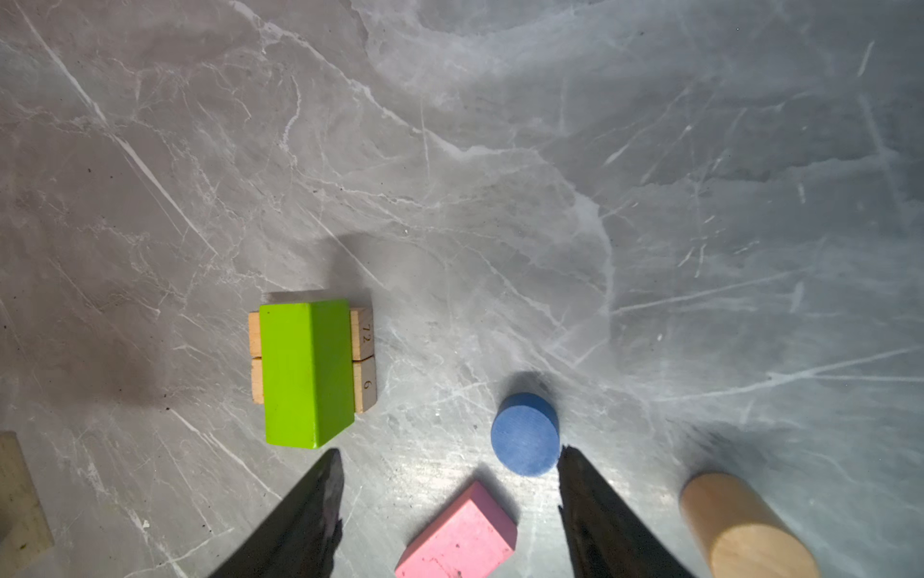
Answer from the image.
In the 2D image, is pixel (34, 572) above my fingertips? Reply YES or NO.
NO
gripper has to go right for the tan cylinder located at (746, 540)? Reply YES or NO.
YES
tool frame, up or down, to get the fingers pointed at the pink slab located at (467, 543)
down
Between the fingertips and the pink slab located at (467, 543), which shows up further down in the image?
the pink slab located at (467, 543)
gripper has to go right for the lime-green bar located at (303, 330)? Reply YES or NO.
NO
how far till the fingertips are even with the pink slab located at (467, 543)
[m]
approx. 0.023 meters
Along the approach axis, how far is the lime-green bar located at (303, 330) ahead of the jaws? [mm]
approx. 57 millimeters
